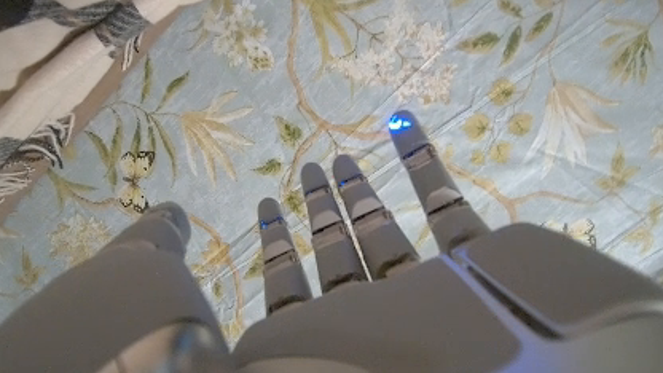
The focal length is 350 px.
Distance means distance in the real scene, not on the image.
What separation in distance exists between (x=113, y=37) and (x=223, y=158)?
0.197 m

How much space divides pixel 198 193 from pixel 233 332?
19.3 cm

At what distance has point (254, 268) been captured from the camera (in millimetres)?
489

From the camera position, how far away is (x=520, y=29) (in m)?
0.458

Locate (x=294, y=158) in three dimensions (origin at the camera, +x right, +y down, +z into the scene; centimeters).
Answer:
(-5.2, -3.3, 47.2)

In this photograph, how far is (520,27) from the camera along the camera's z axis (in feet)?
1.503

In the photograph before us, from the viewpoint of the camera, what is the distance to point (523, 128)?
471mm

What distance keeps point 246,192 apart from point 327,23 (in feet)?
0.740

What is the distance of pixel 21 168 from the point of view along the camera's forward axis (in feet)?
1.328

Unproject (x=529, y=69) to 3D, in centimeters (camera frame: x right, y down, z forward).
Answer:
(24.4, -13.2, 46.3)

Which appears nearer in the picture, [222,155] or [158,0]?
[158,0]

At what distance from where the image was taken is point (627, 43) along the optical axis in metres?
0.461

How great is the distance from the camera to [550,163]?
1.564 ft

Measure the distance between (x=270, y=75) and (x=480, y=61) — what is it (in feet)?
0.870

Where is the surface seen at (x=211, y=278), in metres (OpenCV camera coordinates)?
(-0.173, 0.121, 0.491)

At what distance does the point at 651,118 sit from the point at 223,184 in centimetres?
54.9

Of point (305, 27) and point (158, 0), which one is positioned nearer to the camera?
point (158, 0)

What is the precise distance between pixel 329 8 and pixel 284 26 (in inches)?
2.32

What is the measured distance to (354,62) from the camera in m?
0.461

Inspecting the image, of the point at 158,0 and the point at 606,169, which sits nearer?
the point at 158,0

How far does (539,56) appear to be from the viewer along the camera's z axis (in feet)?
1.515
